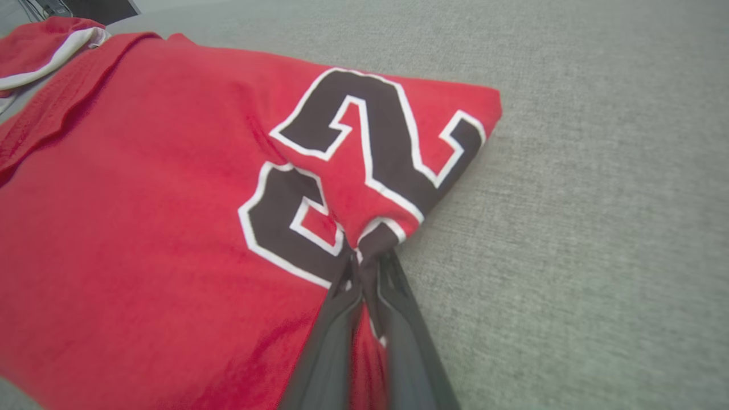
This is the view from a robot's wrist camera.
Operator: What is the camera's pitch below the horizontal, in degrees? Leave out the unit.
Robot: 53
